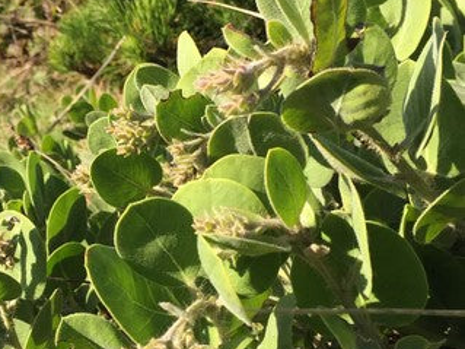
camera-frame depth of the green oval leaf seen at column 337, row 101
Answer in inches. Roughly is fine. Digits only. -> 20
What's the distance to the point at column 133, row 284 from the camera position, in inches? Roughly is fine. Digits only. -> 22
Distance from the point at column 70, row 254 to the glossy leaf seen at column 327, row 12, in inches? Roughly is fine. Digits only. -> 10
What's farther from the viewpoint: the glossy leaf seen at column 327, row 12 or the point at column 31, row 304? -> point at column 31, row 304
